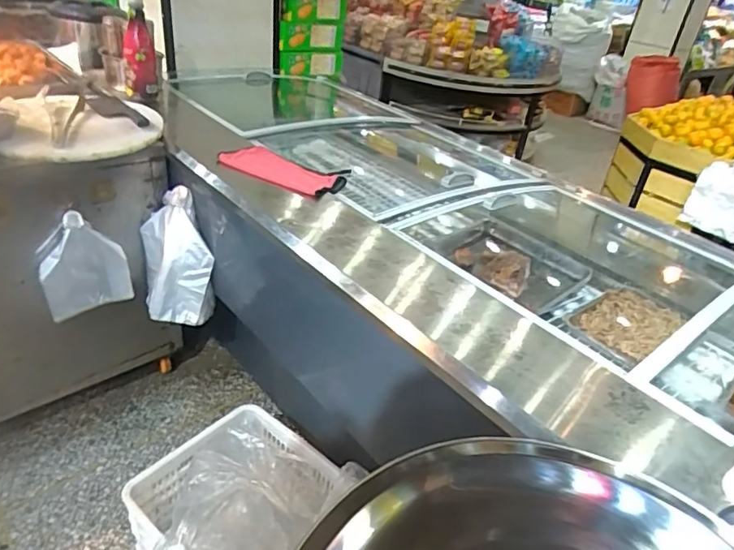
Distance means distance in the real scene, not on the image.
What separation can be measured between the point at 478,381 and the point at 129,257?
1.072 metres

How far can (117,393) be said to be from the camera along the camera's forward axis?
68.20 inches

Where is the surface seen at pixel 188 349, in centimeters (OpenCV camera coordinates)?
(-65.5, 27.4, 196.3)

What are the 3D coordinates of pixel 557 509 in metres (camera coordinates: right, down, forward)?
(0.162, 0.199, 0.447)

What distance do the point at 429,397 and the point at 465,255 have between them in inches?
19.42

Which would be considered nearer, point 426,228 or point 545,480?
point 545,480

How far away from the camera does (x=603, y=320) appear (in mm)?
1352

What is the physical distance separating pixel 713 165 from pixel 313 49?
73.15 inches

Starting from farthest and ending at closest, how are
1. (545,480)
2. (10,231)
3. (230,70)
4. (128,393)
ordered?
(230,70) → (128,393) → (10,231) → (545,480)

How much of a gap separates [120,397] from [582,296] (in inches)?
57.89

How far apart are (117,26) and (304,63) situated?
779 millimetres

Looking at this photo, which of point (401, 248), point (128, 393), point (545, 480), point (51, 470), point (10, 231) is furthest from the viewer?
point (128, 393)

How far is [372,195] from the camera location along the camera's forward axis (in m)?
1.992

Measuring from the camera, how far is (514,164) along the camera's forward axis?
6.150 ft

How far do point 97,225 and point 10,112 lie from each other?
1.079ft

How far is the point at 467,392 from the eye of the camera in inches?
29.54

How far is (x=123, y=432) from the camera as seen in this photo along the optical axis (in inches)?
63.42

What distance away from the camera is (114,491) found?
146.5 cm

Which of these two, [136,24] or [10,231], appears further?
[136,24]

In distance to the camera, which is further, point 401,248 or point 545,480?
point 401,248

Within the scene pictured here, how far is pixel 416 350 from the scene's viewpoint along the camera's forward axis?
832 millimetres

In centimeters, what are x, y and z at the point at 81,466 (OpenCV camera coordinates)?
(-81.0, 54.6, 152.0)

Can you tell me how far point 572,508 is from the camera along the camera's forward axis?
1.457ft
